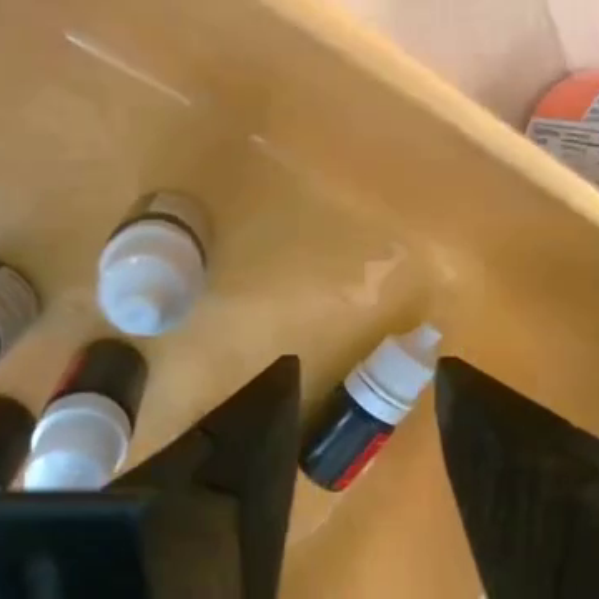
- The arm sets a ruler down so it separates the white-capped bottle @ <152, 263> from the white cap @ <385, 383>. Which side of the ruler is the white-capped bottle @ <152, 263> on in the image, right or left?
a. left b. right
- a.
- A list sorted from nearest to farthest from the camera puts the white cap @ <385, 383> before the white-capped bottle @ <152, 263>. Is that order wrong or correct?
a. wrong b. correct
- a.
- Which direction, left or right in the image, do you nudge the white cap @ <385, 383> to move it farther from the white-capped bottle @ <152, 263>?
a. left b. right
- b.
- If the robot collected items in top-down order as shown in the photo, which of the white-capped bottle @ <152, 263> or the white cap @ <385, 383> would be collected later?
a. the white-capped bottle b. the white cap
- b.
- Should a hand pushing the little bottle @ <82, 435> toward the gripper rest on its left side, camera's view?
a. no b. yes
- b.
